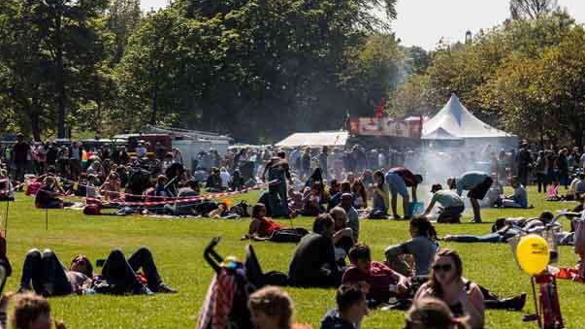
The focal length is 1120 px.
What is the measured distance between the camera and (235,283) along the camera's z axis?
763 cm

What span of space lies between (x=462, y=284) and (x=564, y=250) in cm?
1105

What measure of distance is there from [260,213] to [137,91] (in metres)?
54.1

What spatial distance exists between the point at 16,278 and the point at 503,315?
23.4 ft

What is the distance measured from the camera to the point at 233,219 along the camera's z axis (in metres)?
28.1

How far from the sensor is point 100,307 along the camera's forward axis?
13132 millimetres

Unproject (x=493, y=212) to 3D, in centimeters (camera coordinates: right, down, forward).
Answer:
(532, 126, 2974)

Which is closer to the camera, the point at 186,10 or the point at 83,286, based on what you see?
the point at 83,286

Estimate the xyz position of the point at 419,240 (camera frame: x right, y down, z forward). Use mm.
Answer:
(1525, 908, 13472)

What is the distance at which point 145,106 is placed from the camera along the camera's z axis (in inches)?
2981

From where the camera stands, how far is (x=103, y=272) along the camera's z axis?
14345 millimetres

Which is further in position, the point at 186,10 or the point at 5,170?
the point at 186,10

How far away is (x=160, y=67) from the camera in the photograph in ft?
239

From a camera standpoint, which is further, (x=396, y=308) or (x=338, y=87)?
(x=338, y=87)

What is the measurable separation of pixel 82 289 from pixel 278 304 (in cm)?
803

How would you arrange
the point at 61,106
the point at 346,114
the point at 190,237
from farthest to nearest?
1. the point at 346,114
2. the point at 61,106
3. the point at 190,237

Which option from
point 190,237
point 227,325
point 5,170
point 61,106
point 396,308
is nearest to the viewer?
point 227,325

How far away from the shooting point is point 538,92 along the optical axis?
203 ft

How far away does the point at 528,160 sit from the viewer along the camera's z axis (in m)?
42.9

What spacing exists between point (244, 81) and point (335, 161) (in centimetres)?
2431

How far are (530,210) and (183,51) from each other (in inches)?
1740

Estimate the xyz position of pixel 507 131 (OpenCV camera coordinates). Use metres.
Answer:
(12.99, -1.99, 67.63)

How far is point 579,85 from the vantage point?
60.4 meters
